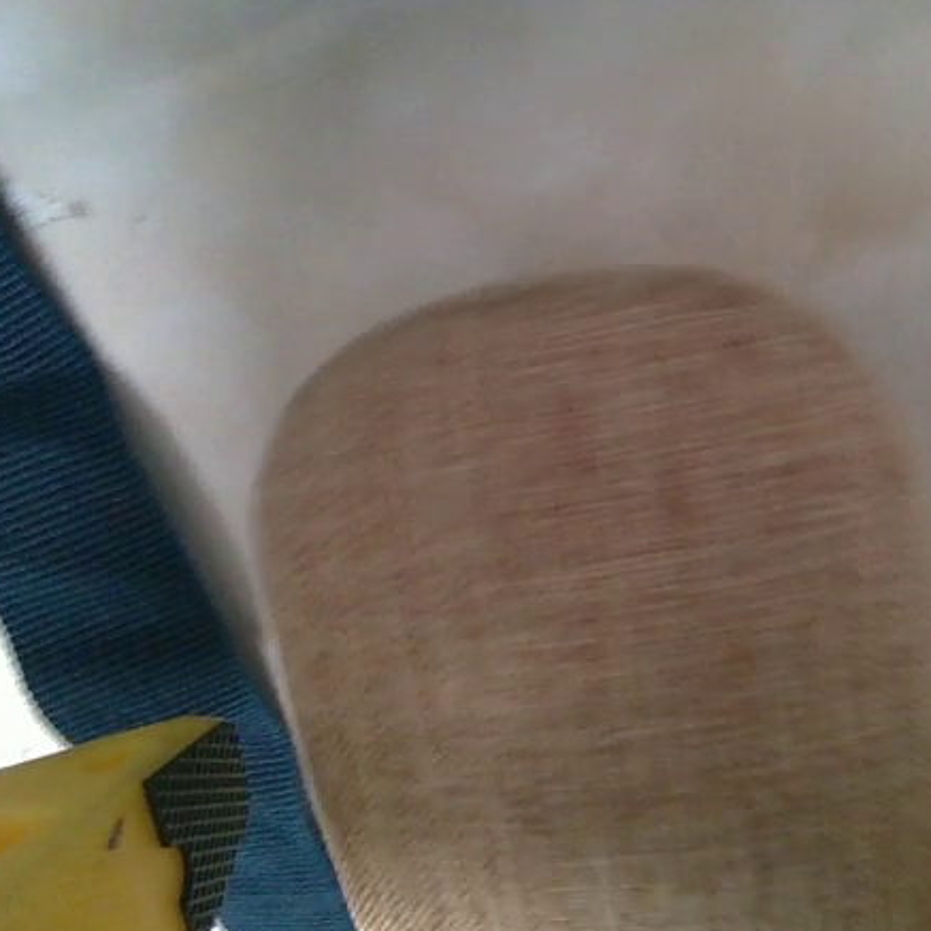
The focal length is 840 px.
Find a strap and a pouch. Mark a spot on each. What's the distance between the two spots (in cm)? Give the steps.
Strap: pixel (54, 501), depth ≈ 10.7 cm
Pouch: pixel (586, 606), depth ≈ 9.9 cm
Gap in the image plane ≈ 7.0 cm
Depth gap = 10.7 − 9.9 = 0.8 cm
Straight-line distance = √(gap in the image plane² + depth gap²) = √(7.0² + 0.8²) = 7.0 cm
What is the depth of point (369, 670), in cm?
10.6
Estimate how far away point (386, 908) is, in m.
0.115
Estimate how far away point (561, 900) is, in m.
0.110
